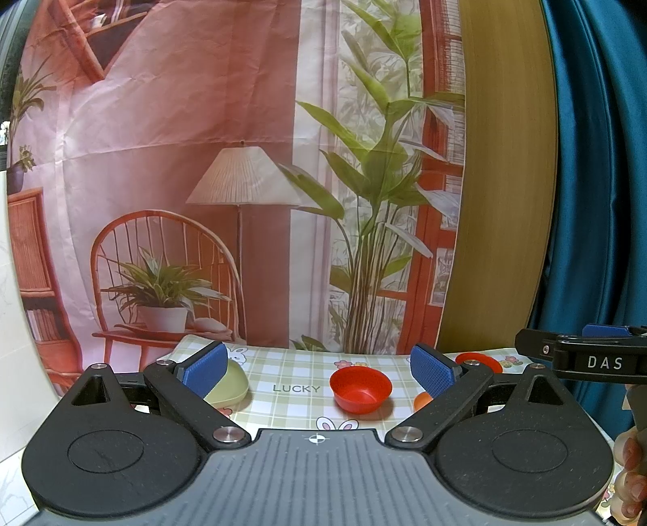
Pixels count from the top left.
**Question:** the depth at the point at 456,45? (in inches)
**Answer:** Approximately 20.6 in

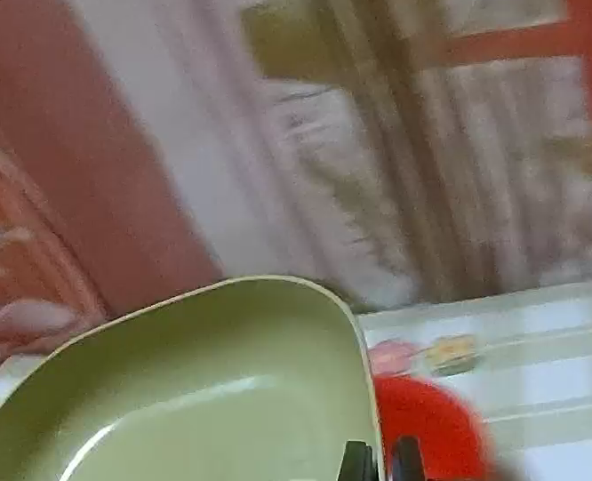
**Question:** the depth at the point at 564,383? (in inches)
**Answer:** Approximately 12.8 in

